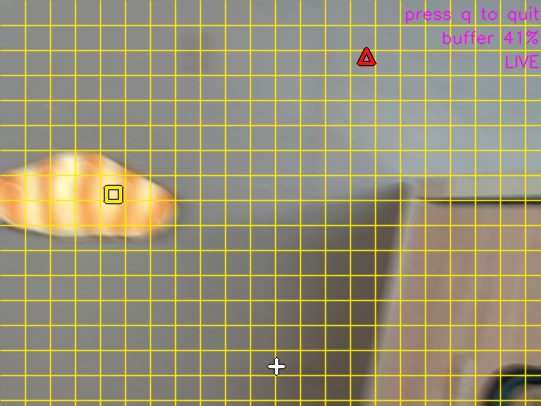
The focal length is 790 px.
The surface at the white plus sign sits 24.3 inches from the camera.
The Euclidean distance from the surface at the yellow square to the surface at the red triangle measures 8.7 inches.
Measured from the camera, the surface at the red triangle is 24.8 inches away.
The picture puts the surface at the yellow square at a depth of 22.4 inches.
